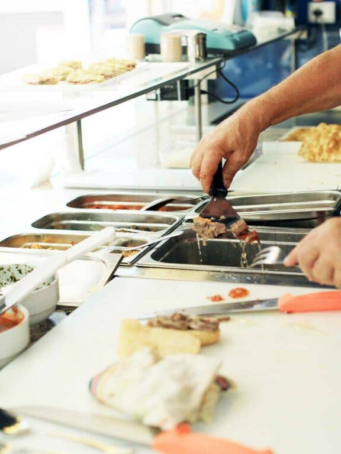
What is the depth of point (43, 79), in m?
1.844
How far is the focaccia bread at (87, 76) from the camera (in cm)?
186.5
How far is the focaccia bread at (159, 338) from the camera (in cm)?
111.1
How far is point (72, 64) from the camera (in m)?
2.012
